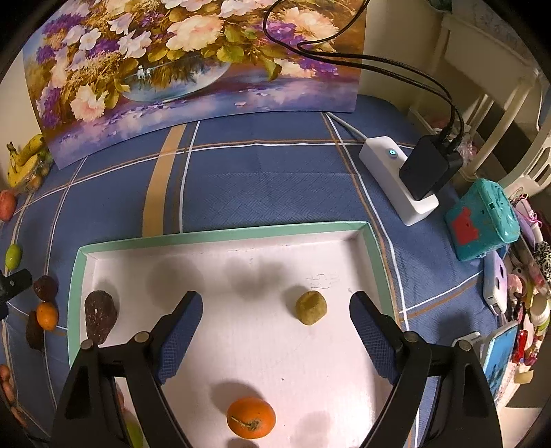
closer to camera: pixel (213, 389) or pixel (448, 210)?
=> pixel (213, 389)
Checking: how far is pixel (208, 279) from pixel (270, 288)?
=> ~2.1 in
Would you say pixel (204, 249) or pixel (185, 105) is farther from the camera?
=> pixel (185, 105)
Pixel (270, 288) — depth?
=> ~6.8 in
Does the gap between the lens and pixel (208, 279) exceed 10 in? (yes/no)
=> no
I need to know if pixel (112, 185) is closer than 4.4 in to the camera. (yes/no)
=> no
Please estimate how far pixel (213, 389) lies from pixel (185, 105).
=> ~13.7 in
